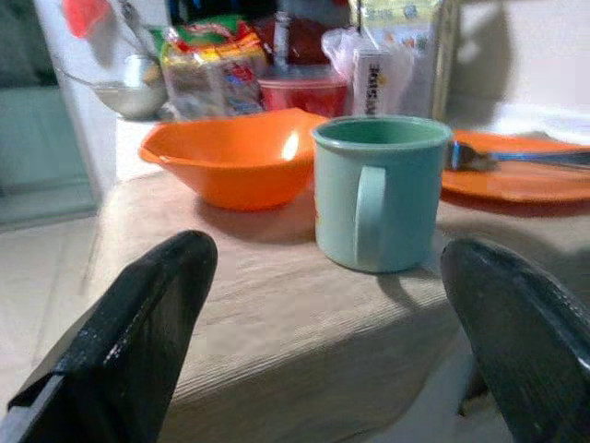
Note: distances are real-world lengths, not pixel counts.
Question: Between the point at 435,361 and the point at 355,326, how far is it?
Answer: 6.6 centimetres

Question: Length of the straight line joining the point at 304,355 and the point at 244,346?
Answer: 2.8 centimetres

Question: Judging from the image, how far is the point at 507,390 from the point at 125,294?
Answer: 7.6 centimetres

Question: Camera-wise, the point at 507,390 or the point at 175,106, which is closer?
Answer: the point at 507,390

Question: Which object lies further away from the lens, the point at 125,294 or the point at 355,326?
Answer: the point at 355,326

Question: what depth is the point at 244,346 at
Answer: 17.4 centimetres

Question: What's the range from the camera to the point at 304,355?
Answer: 17.0 centimetres

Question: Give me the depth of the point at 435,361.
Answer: 21.2 centimetres

